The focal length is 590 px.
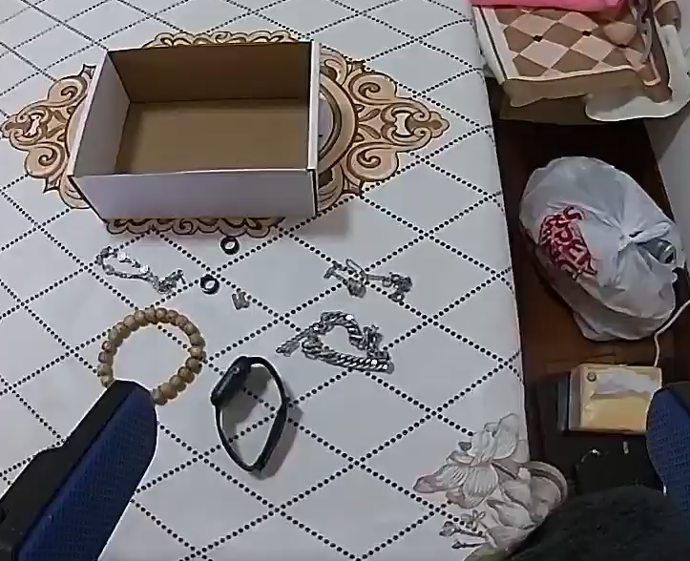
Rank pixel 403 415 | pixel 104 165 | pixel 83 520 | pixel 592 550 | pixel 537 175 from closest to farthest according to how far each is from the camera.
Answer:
pixel 83 520 < pixel 592 550 < pixel 403 415 < pixel 104 165 < pixel 537 175

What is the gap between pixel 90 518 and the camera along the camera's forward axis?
0.09 metres

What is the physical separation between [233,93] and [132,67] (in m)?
0.09

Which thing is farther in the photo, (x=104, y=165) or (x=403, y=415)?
(x=104, y=165)

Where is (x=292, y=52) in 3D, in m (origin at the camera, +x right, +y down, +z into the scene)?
(-0.044, -0.178, 0.439)

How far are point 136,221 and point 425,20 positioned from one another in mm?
329

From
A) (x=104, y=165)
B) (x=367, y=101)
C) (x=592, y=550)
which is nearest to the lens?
(x=592, y=550)

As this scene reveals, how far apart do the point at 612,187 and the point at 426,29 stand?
0.44 metres

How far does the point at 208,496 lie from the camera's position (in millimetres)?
377

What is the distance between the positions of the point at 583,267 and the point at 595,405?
194 millimetres

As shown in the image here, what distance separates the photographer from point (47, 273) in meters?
0.43

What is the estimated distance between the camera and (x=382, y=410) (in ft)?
1.31

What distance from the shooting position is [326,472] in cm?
38.5

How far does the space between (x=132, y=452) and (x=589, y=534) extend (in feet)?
1.12

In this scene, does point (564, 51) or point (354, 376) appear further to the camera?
point (564, 51)

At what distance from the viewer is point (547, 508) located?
404mm

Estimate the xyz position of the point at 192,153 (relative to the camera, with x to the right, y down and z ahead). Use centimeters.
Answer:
(-12.8, -10.3, 46.9)

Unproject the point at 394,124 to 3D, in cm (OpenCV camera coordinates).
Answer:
(4.1, -13.1, 48.3)

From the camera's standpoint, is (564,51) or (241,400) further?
(564,51)

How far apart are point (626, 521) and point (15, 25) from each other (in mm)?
732

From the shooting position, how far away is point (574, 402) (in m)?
0.78

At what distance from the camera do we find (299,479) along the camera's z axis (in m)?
0.38

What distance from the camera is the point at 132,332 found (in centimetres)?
41.8
